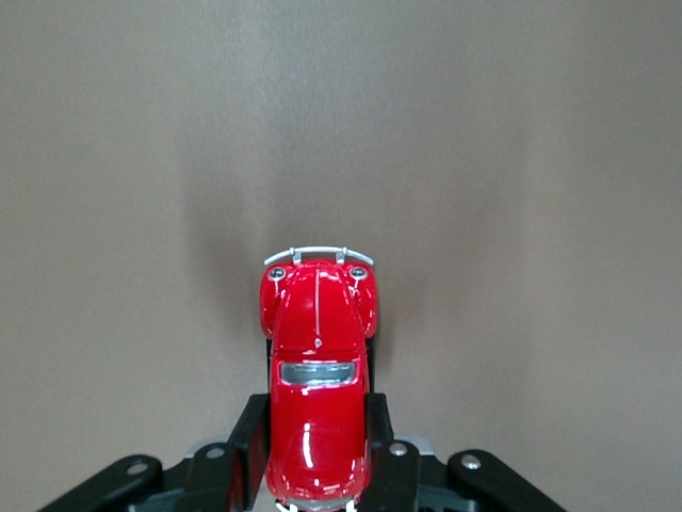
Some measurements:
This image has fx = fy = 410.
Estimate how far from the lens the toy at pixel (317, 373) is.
Relative to the camera, the toy at pixel (317, 373) sits at a depth of 5.3 inches.
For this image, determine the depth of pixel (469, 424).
Measured from the camera, pixel (469, 424) is 7.1 inches away.
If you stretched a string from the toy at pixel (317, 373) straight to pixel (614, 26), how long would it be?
The Euclidean distance from the toy at pixel (317, 373) to pixel (614, 26) measures 7.0 inches.
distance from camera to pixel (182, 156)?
The scene depth at pixel (182, 156) is 6.4 inches.
